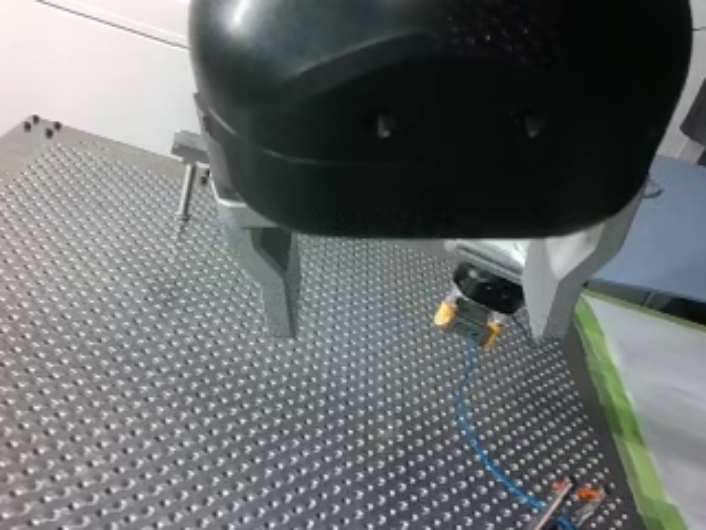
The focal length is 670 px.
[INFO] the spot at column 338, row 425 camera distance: 63 centimeters
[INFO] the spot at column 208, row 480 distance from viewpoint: 53 centimeters
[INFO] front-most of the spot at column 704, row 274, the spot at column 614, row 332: The spot at column 614, row 332
